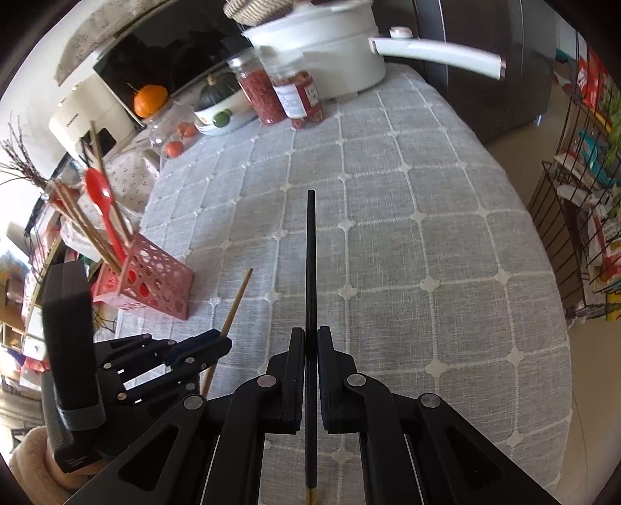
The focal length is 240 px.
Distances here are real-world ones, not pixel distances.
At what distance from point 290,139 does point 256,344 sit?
29.0cm

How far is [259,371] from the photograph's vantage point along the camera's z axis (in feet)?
0.656

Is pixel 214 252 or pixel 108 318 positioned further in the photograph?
pixel 108 318

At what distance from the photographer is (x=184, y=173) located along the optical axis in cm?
38.6

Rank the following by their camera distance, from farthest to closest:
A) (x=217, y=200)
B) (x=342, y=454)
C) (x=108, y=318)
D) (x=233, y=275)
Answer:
1. (x=108, y=318)
2. (x=217, y=200)
3. (x=233, y=275)
4. (x=342, y=454)

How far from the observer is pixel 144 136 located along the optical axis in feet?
1.454

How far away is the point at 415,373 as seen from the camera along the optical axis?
15.9cm

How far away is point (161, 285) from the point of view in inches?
8.81

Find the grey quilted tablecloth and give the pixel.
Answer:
(446, 241)

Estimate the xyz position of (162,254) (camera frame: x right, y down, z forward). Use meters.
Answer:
(-0.168, -0.021, 0.229)

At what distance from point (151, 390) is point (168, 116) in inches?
21.00

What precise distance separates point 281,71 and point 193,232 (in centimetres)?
25.7

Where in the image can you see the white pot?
(321, 58)

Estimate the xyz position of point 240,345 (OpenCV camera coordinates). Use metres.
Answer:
(-0.069, 0.070, 0.217)

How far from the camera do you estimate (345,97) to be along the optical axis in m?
0.322

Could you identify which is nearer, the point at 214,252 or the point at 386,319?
the point at 386,319

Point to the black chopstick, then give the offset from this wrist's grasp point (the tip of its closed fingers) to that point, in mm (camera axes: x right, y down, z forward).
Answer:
(310, 264), offset (-2, -42, 17)

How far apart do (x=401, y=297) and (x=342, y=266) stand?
0.201ft

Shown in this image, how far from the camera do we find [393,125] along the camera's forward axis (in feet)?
0.885

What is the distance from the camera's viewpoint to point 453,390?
14.2 cm
